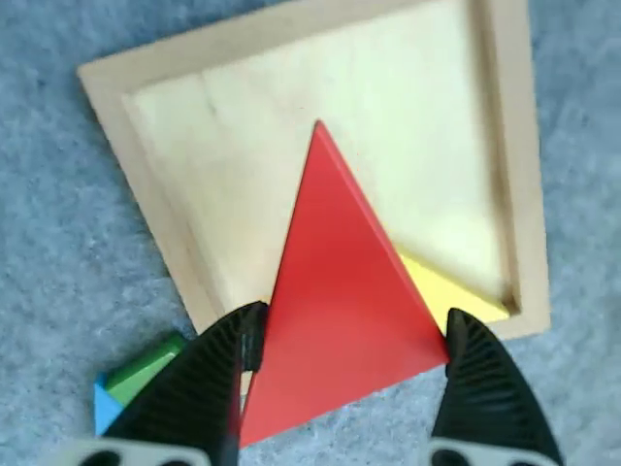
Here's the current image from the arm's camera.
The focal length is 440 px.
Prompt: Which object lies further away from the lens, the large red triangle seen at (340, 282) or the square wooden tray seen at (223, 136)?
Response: square wooden tray

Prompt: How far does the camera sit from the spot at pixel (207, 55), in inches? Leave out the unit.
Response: 4.7

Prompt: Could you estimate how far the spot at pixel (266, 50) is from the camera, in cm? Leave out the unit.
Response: 11.9

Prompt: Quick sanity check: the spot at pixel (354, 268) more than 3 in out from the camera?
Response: Yes.

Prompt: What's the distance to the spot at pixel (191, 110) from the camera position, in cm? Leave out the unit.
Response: 13.0

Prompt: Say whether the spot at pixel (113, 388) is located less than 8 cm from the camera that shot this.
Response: No.

